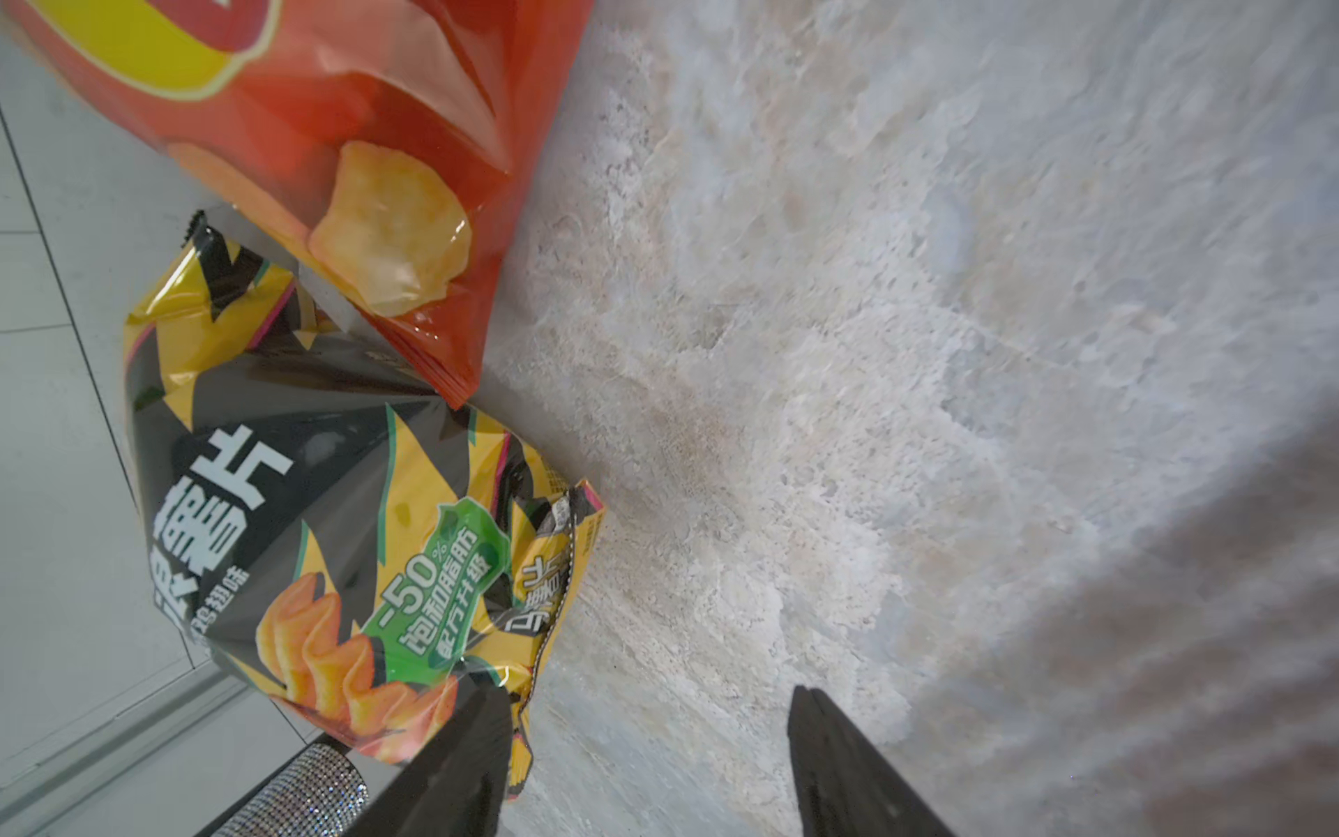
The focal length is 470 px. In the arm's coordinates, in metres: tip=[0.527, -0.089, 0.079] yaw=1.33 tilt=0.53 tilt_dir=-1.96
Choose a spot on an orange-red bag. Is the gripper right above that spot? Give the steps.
Orange-red bag: at (360, 117)
Going straight down, the gripper lands at: (752, 542)
Error right in the image ≈ -0.074 m
Error up in the image ≈ 0.103 m
Image right, in the arm's axes = (cos(yaw), sin(yaw)) = (cos(1.33), sin(1.33)) = (0.238, 0.971)
Image up, in the arm's axes = (-sin(yaw), cos(yaw)) = (-0.971, 0.238)
Move = error right × image right + error up × image up = -0.074 × (0.238, 0.971) + 0.103 × (-0.971, 0.238) = (-0.118, -0.047) m
New position = tip + move = (0.527, -0.089) + (-0.118, -0.047) = (0.409, -0.136) m
Distance to move = √((-0.118)² + (-0.047)²) = 0.127 m
Lined up (within 0.02 m)? 0.127 ≥ 0.02, so no
